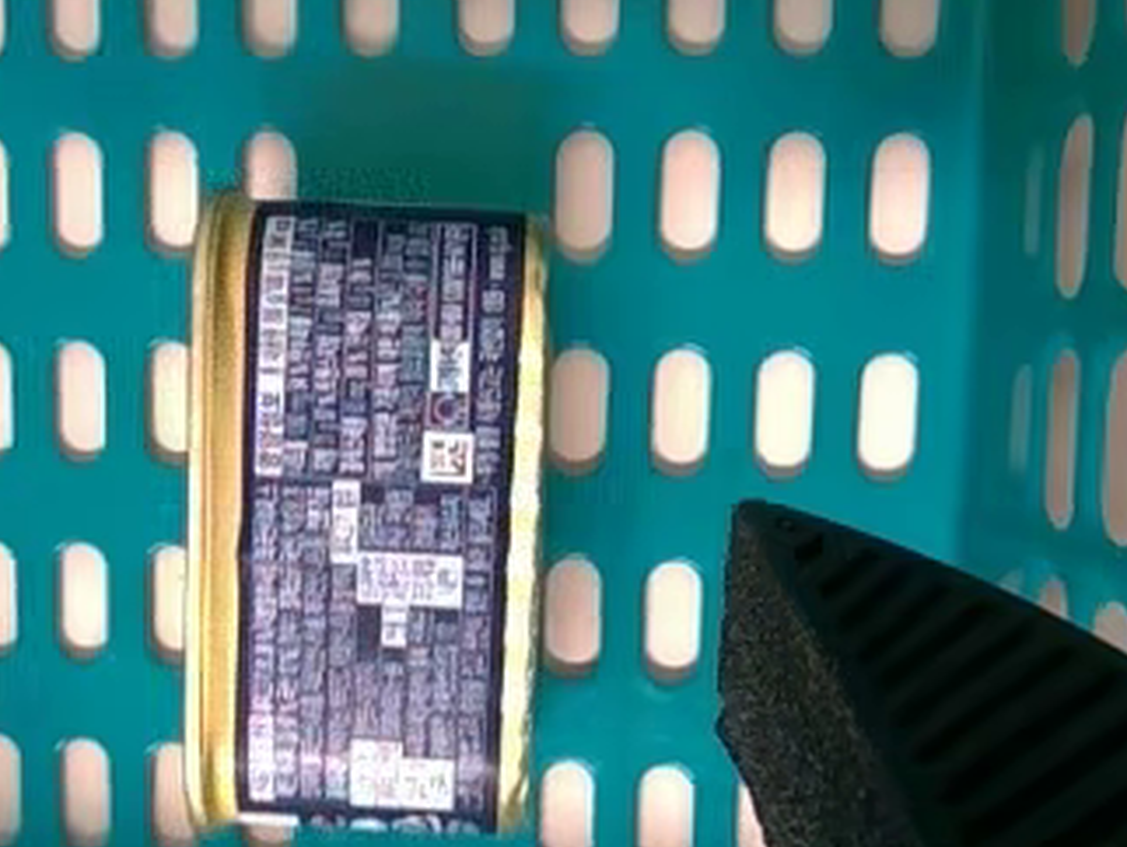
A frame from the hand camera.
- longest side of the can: 9.2 centimetres
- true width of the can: 5.1 centimetres
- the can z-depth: 19.8 centimetres
